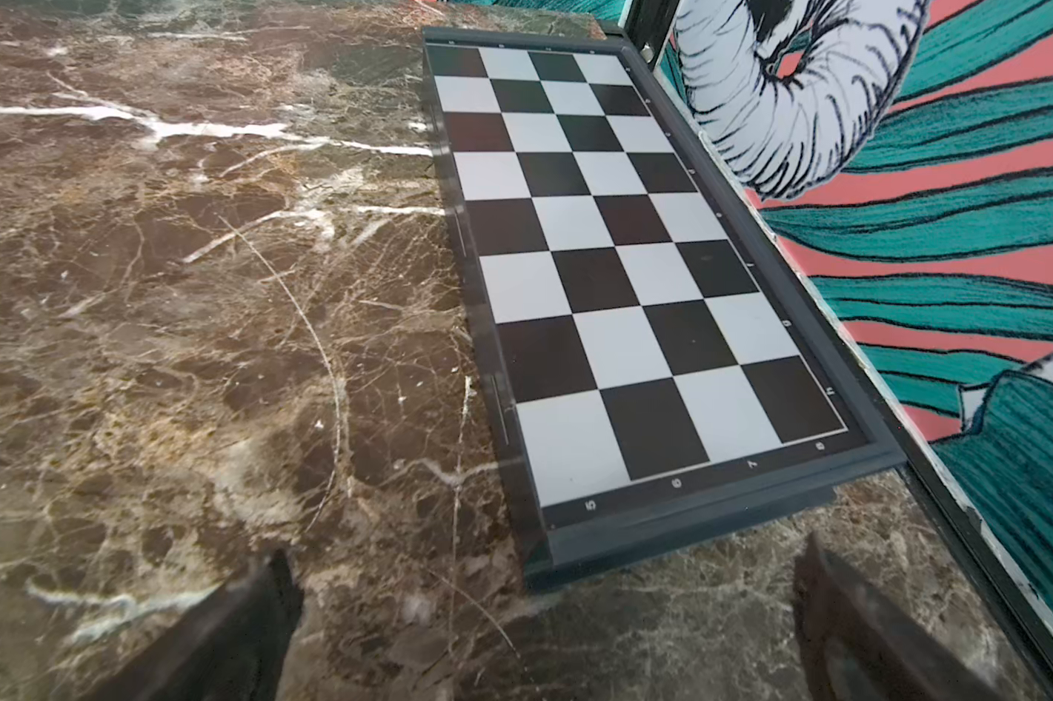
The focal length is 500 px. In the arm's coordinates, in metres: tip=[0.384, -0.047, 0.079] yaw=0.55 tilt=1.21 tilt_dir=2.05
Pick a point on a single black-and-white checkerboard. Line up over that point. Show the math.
Single black-and-white checkerboard: pixel (607, 260)
Spot straight below the gripper: (499, 641)
Error right in the picture ~ 0.030 m
Error up in the picture ~ 0.111 m
Picture right, in the arm's axes = (cos(yaw), sin(yaw)) = (cos(0.55), sin(0.55)) = (0.853, 0.523)
Picture up, in the arm's axes = (-sin(yaw), cos(yaw)) = (-0.523, 0.853)
Move = error right * picture right + error up * picture up = 0.030 * (0.853, 0.523) + 0.111 * (-0.523, 0.853) = (-0.032, 0.110) m
Goal = tip + move = (0.384, -0.047) + (-0.032, 0.110) = (0.352, 0.063) m
Length of the move = sqrt((-0.032)**2 + 0.110**2) = 0.115 m
Lined up before the move (within 0.02 m)? 0.115 >= 0.02, so no
